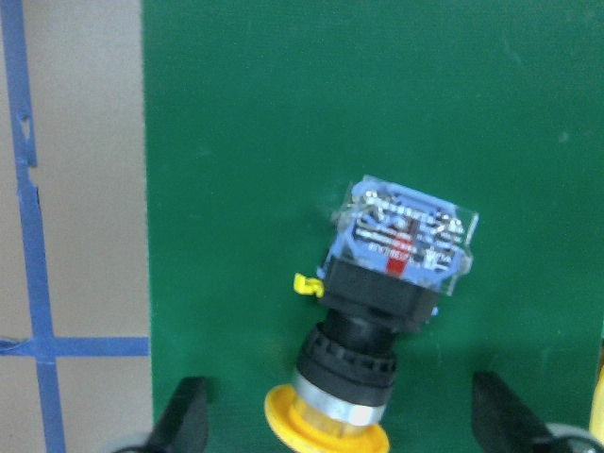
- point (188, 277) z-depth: 0.139 metres
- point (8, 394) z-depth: 0.221 metres
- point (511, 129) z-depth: 0.134 metres
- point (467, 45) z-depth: 0.130 metres
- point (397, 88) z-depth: 0.132 metres
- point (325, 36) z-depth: 0.130 metres
